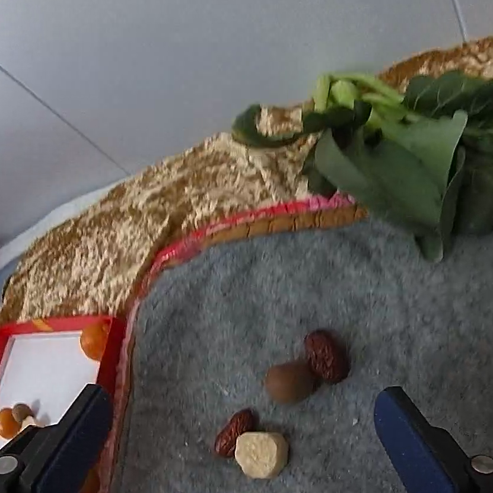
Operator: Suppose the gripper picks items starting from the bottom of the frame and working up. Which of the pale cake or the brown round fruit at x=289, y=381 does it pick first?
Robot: the pale cake
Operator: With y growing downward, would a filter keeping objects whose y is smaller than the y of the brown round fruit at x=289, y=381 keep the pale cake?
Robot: no
